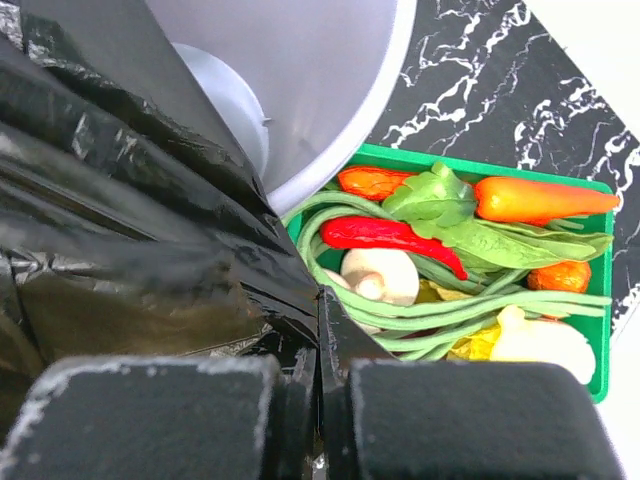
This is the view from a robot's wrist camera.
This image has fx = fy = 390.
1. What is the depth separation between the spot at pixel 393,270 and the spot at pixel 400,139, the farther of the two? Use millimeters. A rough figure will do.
The spot at pixel 400,139 is 70 millimeters farther back.
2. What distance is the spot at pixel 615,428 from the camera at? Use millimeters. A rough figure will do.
Close to 509 millimeters.
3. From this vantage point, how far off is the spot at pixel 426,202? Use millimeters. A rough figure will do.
Somewhere near 388 millimeters.
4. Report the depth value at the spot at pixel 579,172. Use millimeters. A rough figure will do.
Its depth is about 511 millimeters.
